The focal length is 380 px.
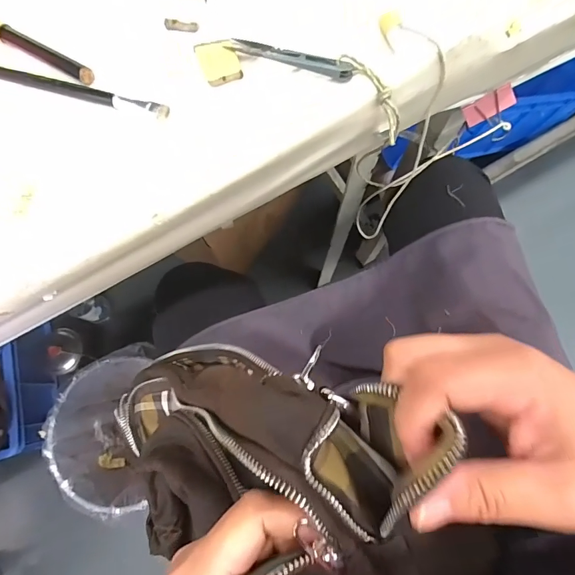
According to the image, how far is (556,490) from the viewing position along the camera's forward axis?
0.141 meters

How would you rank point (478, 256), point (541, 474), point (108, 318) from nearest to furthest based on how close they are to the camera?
1. point (541, 474)
2. point (478, 256)
3. point (108, 318)

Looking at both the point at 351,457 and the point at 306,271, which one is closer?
the point at 351,457

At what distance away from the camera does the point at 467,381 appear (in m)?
0.144

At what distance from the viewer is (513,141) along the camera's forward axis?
1.106 meters

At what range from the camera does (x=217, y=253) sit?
0.780 m

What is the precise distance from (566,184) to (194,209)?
5.656 ft

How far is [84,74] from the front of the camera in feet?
1.008

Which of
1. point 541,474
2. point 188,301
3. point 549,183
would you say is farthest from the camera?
point 549,183

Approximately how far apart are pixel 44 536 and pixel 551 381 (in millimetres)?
1299

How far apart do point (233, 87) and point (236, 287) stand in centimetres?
30.4

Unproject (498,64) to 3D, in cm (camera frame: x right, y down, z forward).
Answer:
(18.3, -19.4, 33.5)

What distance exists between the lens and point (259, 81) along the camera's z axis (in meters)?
0.306

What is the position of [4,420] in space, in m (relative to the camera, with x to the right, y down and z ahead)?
(-0.583, 0.273, 0.793)

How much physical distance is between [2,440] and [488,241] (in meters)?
0.951

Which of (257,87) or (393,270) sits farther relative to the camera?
(393,270)

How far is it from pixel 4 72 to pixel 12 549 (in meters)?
1.160

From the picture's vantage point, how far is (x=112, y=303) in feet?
3.386

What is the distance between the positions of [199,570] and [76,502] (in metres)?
0.664

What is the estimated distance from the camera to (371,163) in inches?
19.09

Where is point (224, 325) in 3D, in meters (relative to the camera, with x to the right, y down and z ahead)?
(-0.073, 0.044, 0.445)

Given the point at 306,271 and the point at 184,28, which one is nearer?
the point at 184,28

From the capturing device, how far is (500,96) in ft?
1.382
